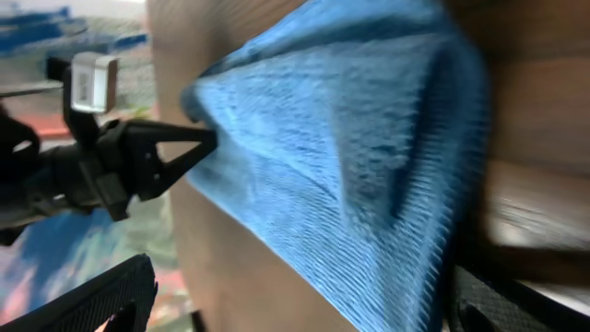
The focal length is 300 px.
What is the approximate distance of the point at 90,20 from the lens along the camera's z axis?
96.3 cm

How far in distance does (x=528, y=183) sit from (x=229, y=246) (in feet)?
1.026

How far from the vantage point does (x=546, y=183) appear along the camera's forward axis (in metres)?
0.068

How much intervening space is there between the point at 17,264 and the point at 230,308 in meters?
1.053

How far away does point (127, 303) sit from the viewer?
0.080 m

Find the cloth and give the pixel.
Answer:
(369, 157)

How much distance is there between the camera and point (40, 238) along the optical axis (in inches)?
39.74

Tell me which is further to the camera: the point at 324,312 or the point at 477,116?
the point at 324,312

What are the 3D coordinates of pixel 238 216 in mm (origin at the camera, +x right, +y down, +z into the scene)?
(-41, 39, 228)

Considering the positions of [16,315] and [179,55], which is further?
[16,315]

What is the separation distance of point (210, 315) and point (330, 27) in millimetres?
540

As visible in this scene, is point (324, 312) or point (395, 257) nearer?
point (395, 257)

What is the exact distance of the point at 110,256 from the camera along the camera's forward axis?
1117 mm

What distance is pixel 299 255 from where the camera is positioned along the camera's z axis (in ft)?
0.499

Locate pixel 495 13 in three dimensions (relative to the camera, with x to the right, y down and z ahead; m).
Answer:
(0.050, -0.037, 0.073)

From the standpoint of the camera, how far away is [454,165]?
0.081m

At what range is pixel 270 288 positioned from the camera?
238 mm

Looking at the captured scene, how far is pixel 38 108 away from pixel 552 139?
1170 millimetres
